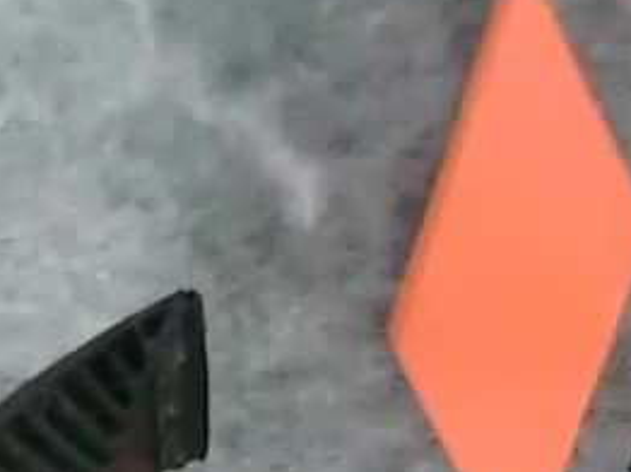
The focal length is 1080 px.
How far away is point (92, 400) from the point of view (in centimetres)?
10.9

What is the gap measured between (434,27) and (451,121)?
0.012m

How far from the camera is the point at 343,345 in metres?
0.144

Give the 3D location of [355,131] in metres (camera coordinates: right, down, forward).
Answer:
(0.005, -0.013, 0.138)

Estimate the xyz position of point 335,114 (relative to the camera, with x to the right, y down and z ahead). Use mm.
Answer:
(3, -16, 138)

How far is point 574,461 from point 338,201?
0.048 metres

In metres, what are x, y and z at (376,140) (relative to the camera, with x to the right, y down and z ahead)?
(0.008, -0.012, 0.139)

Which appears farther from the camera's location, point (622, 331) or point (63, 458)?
point (622, 331)

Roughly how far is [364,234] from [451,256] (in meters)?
0.014

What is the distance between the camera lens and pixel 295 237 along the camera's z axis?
14.1cm

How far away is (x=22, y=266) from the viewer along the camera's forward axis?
140 millimetres

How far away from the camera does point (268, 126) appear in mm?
138

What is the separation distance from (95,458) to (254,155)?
49 mm

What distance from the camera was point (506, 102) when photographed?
0.424 feet

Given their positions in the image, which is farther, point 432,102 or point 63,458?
point 432,102

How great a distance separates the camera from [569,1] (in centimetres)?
13.6

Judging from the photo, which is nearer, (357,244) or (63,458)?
(63,458)

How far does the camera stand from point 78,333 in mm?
143

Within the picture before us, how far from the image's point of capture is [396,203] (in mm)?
141

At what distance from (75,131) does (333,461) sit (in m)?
0.055
